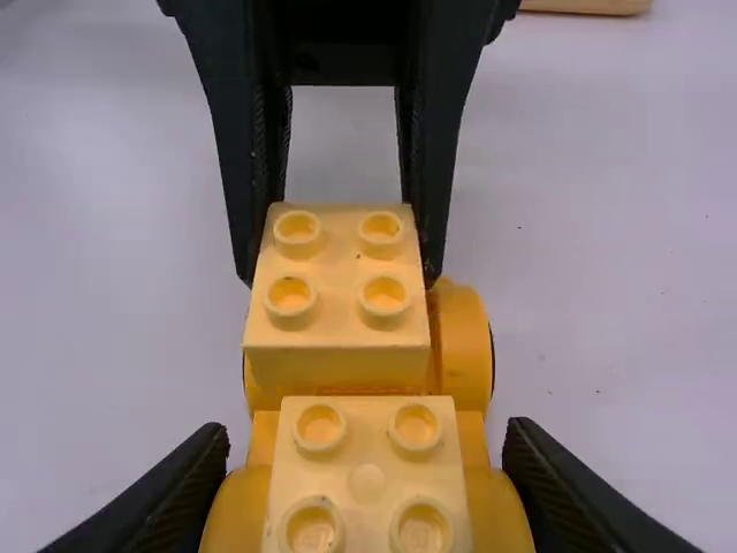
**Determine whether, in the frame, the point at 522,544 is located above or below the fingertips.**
Below.

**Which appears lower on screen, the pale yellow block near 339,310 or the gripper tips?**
The gripper tips.

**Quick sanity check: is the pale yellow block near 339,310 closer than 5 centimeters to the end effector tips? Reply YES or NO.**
YES.

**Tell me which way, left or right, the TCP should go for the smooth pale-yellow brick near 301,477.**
Left.

